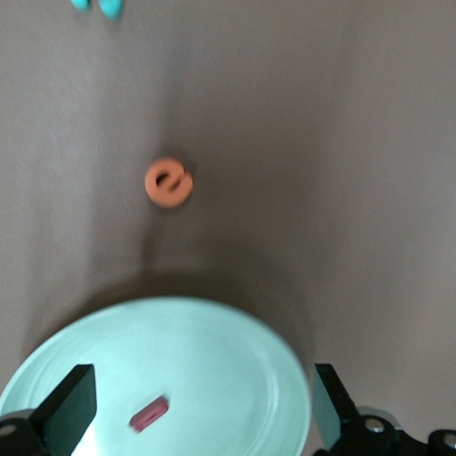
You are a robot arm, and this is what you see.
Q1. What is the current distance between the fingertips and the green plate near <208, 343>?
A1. Around 7.4 centimeters to the green plate near <208, 343>.

